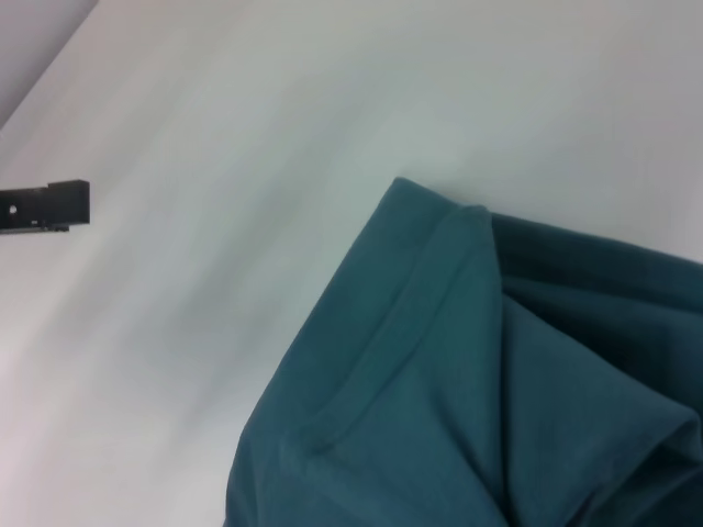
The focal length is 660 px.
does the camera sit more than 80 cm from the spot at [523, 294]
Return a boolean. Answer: False
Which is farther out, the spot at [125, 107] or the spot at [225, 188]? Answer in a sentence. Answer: Of the two, the spot at [125, 107] and the spot at [225, 188], the farther is the spot at [125, 107].
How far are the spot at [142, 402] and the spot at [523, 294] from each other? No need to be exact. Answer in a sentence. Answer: Going straight from the spot at [142, 402] to the spot at [523, 294] covers 26 cm.
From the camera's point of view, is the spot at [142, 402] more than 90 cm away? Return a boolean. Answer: False
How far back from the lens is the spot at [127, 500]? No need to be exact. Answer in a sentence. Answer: The spot at [127, 500] lies at roughly 41 cm from the camera.
